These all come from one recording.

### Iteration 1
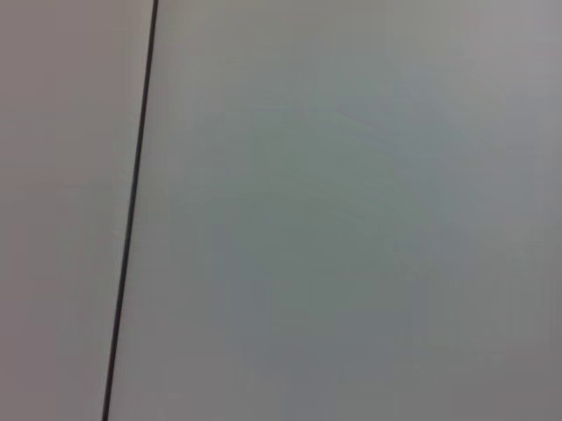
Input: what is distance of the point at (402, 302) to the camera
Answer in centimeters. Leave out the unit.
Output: 37.7

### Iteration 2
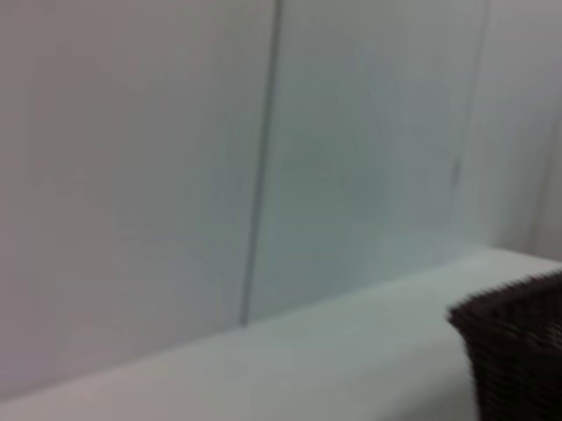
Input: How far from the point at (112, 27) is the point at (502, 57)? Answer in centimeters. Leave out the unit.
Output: 48.4
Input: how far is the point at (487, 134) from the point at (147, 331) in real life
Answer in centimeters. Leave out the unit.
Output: 46.9
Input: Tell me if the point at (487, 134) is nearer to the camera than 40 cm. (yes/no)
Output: No
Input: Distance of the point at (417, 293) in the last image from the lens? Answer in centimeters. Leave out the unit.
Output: 55.0

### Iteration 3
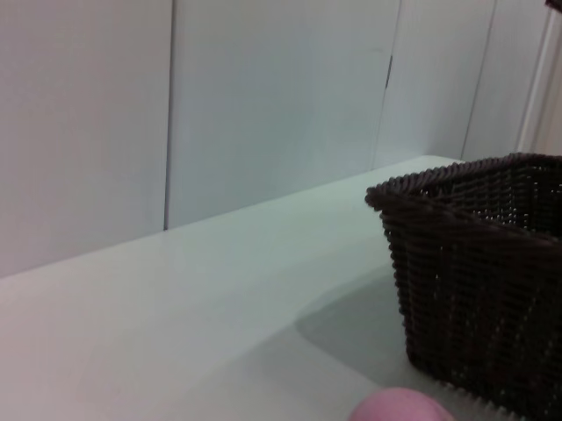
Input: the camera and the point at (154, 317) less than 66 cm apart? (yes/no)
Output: Yes
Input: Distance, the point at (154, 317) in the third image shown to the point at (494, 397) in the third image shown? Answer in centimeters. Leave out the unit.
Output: 17.5
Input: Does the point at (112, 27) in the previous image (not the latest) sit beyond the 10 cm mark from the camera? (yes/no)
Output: Yes
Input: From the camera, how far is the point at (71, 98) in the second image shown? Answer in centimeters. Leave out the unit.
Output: 30.4
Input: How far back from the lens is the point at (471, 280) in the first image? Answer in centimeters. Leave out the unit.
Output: 37.9
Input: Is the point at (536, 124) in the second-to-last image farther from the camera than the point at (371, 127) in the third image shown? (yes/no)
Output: Yes
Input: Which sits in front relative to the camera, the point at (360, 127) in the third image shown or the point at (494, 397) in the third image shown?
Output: point at (494, 397) in the third image shown
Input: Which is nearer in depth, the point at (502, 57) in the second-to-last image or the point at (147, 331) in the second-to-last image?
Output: point at (147, 331) in the second-to-last image
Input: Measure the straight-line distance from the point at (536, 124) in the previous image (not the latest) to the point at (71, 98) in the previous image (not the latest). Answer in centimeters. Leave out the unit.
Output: 63.1
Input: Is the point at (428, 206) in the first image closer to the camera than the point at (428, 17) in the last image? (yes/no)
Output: Yes
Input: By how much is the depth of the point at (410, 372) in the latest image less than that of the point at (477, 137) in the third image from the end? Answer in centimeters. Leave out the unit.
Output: 12.6
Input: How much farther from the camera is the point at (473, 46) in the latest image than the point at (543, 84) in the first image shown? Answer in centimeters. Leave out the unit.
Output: 30.9
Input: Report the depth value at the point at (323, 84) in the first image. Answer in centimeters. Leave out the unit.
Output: 40.7
